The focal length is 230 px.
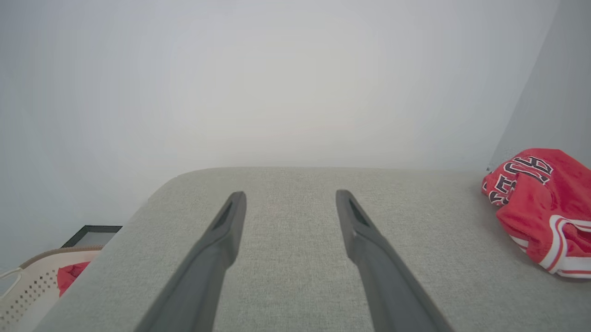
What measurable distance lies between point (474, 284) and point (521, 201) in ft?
0.44

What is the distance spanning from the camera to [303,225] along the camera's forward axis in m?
0.31

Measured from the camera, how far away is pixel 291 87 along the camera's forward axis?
59.3 centimetres

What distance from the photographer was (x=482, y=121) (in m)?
0.64

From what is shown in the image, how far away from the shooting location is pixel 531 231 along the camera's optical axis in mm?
248

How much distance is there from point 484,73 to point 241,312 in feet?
2.55

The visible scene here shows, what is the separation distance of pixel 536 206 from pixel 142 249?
0.51m

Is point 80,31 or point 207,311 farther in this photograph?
point 80,31

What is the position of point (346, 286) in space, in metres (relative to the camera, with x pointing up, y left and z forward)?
(-0.115, -0.053, 0.235)

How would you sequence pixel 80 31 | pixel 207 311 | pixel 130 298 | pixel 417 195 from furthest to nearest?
pixel 80 31 > pixel 417 195 > pixel 130 298 > pixel 207 311

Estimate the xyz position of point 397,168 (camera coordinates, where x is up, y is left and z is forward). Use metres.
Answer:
(0.027, -0.317, 0.705)

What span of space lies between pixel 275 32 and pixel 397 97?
0.36m

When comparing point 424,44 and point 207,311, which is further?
point 424,44

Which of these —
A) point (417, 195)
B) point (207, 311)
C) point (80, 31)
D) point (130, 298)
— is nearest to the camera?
point (207, 311)

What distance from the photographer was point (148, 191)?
736 millimetres

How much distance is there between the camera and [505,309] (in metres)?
0.21

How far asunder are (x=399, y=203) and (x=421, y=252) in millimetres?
98

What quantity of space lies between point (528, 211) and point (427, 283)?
6.62 inches

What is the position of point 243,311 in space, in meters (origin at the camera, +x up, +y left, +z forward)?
(-0.130, 0.051, 0.216)

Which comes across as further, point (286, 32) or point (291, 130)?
point (291, 130)

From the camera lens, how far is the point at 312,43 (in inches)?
21.46

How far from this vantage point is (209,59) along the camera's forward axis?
55.7 cm

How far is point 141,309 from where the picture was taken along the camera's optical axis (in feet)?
0.71
